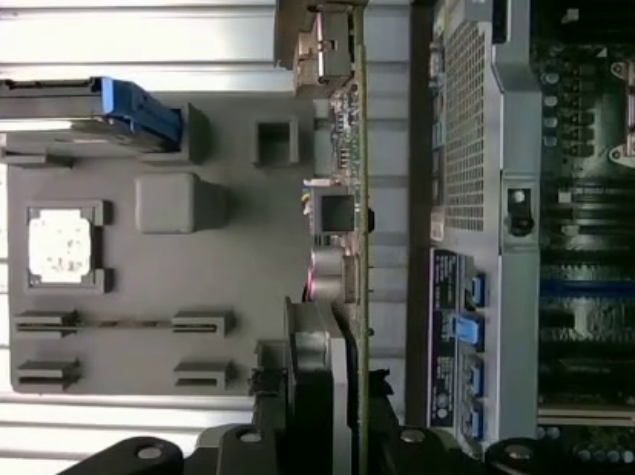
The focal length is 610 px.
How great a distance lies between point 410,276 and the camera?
1.331ft

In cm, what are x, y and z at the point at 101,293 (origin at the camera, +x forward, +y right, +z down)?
(40.5, -14.7, 3.8)

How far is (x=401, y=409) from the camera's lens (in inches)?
16.52

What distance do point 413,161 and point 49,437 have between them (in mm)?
324

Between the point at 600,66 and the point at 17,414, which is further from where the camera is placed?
the point at 17,414

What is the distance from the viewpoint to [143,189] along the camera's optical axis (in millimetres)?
276

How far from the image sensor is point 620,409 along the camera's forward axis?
0.394 m

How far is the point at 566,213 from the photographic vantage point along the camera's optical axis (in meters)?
0.395

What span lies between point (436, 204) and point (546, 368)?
132 mm

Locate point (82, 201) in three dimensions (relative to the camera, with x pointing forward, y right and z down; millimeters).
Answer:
(404, -161, -25)

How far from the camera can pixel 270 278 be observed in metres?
0.417

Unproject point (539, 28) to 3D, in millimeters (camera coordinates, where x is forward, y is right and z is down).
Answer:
(391, 143, -136)

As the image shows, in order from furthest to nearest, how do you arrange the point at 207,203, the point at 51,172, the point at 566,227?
the point at 51,172 > the point at 566,227 > the point at 207,203

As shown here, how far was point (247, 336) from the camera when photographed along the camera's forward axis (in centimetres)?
41.8

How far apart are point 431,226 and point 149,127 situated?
0.624 feet

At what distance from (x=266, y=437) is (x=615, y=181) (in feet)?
1.172

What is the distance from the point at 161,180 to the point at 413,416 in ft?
0.785

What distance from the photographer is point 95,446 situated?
0.431 metres

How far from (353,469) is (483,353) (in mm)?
165

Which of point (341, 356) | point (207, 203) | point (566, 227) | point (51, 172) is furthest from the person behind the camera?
point (51, 172)

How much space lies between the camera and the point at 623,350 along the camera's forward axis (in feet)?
1.323

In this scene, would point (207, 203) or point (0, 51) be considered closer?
point (207, 203)

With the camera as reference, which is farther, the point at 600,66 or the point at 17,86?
the point at 600,66
